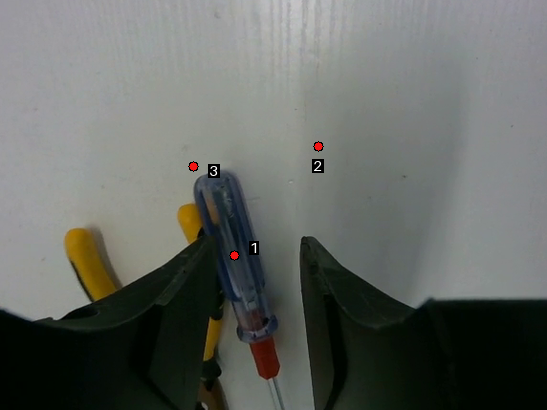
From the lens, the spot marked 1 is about 16.0 cm away.
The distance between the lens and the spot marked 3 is 16.6 cm.
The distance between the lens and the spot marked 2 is 15.6 cm.
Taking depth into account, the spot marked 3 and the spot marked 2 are 5.6 cm apart.
